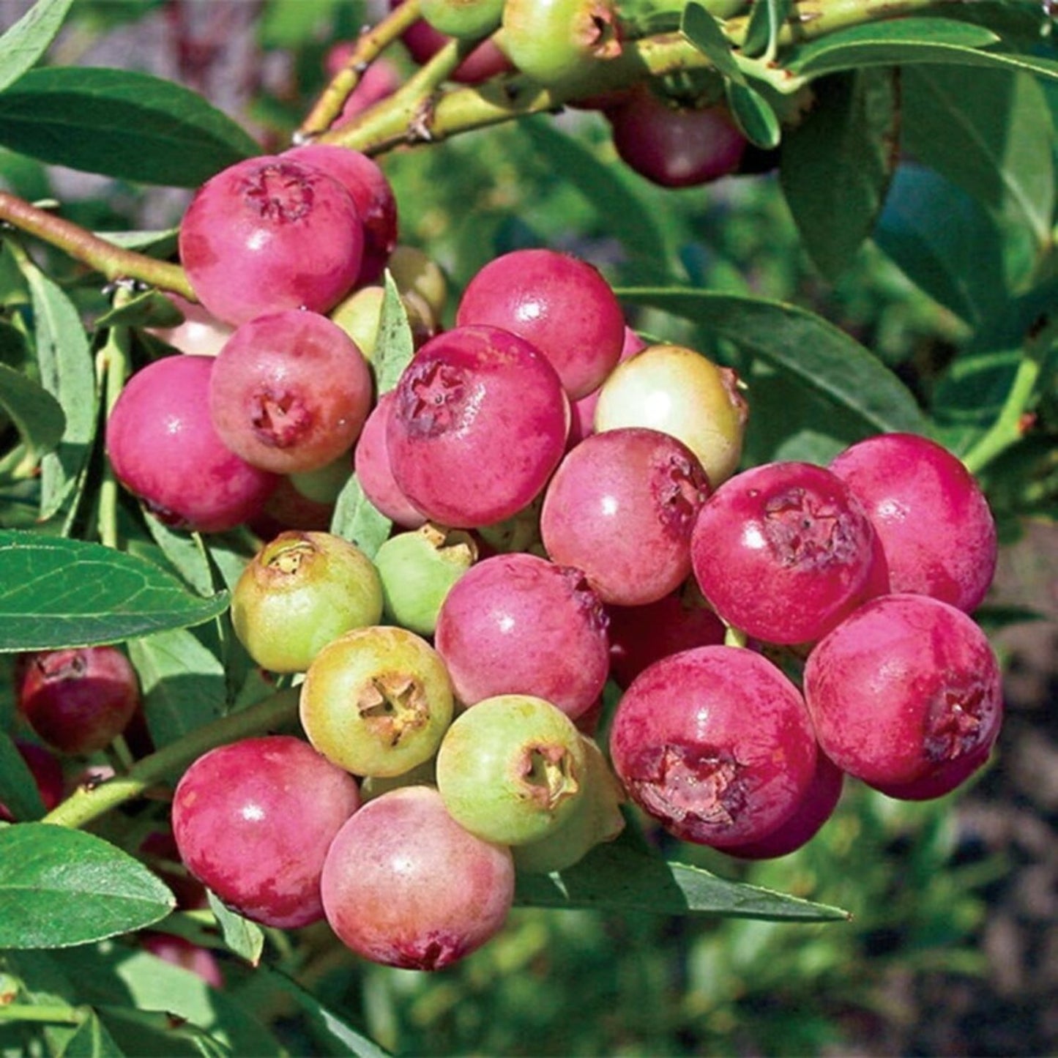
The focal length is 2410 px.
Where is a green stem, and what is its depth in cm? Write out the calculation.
Location: (173, 758)
Edge pixels: (45, 822), (297, 695)
Span in the image = √((297 - 45)² + (822 - 695)²) = 282 px
Actual span ≈ 2.0 cm
Depth = focal length × actual span / span in the image = 2410 × 2.0 / 282 = 17.1 cm
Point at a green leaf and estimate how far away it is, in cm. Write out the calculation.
Location: (659, 889)
Edge pixels: (520, 877), (850, 915)
Span in the image = √((850 - 520)² + (915 - 877)²) = 332 px
Actual span ≈ 2.4 cm
Depth = focal length × actual span / span in the image = 2410 × 2.4 / 332 = 17.4 cm
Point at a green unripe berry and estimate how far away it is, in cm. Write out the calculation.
Location: (377, 701)
Edge pixels: (304, 734), (446, 670)
Span in the image = √((446 - 304)² + (734 - 670)²) = 156 px
Actual span ≈ 1.0 cm
Depth = focal length × actual span / span in the image = 2410 × 1.0 / 156 = 15.4 cm
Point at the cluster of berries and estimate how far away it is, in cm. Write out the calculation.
Location: (525, 584)
Edge pixels: (118, 406), (984, 762)
Span in the image = √((984 - 118)² + (762 - 406)²) = 936 px
Actual span ≈ 6.4 cm
Depth = focal length × actual span / span in the image = 2410 × 6.4 / 936 = 16.5 cm
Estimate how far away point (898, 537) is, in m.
0.168
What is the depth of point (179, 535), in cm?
19.1
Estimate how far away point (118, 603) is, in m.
0.156
